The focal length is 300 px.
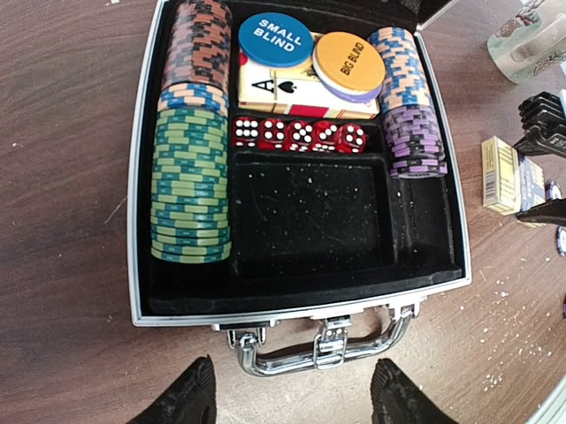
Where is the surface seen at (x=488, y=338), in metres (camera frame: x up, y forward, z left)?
(-0.106, 0.213, -0.178)

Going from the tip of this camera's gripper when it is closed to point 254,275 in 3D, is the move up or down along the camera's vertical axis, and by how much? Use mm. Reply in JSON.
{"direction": "up", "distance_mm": 22}

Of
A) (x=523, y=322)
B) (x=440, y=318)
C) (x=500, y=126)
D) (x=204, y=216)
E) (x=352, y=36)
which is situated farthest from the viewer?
(x=500, y=126)

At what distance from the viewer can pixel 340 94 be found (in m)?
0.171

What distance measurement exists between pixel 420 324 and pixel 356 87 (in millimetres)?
170

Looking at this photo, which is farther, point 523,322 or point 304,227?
point 523,322

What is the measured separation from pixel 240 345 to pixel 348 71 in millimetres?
171

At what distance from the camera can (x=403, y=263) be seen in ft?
0.586

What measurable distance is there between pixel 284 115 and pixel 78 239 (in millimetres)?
147

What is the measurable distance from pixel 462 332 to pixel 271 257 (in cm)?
17.1

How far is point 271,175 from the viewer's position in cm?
17.8

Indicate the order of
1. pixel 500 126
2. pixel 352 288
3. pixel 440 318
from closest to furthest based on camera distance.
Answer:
pixel 352 288 < pixel 440 318 < pixel 500 126

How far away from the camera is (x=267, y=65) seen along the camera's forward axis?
0.529ft

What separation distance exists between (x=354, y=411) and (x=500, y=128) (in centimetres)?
30.8

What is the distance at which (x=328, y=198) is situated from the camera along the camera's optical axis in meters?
0.185

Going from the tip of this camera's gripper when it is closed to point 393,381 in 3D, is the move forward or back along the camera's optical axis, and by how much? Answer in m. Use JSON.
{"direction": "back", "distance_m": 0.018}

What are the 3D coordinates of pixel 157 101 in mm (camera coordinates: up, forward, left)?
(64, 138, 70)

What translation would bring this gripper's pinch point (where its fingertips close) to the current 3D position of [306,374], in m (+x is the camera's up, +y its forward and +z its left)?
(-0.043, 0.077, -0.009)

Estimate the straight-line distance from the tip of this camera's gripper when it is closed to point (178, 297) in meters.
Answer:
0.066

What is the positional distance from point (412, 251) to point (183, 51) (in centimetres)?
18.7

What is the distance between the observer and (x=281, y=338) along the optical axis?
0.558ft

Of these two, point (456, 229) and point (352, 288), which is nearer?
point (352, 288)

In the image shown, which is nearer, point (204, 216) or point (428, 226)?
point (204, 216)

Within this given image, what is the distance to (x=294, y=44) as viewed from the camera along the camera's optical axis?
16.5cm

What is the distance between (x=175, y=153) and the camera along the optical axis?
128 millimetres

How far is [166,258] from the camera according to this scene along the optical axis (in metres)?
0.124

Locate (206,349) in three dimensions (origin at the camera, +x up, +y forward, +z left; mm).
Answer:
(-75, 158, 49)
